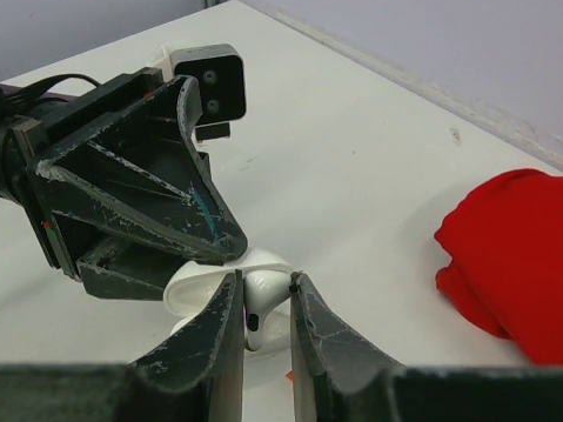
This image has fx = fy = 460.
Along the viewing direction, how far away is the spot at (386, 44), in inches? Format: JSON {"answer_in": 23.5}
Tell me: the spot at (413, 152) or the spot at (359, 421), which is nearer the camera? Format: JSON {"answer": "spot at (359, 421)"}
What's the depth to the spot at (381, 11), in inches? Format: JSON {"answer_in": 22.6}
